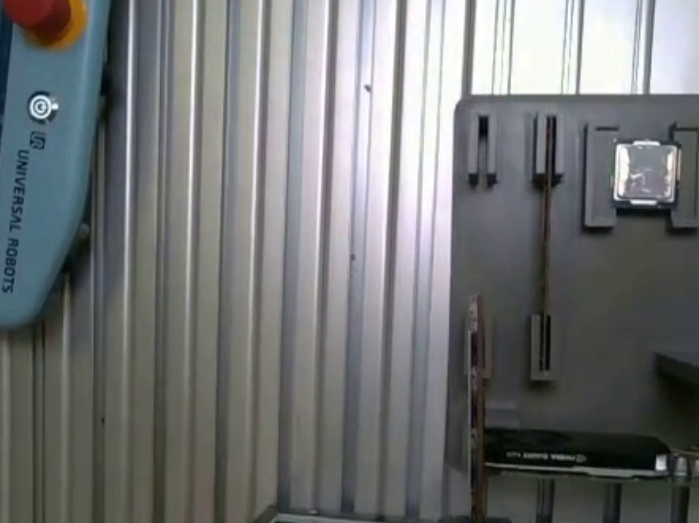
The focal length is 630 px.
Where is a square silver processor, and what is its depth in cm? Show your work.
Pixel: (646, 163)
Edge pixels: (646, 141), (646, 207)
Apparent size = 207 − 141 = 66 px
Physical size ≈ 3.5 cm
Distance from the camera = focal length × physical size / apparent size = 630 × 3.5 / 66 = 33.4 cm
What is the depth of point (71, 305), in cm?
38.0
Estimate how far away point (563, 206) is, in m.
0.348
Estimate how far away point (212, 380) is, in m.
0.375
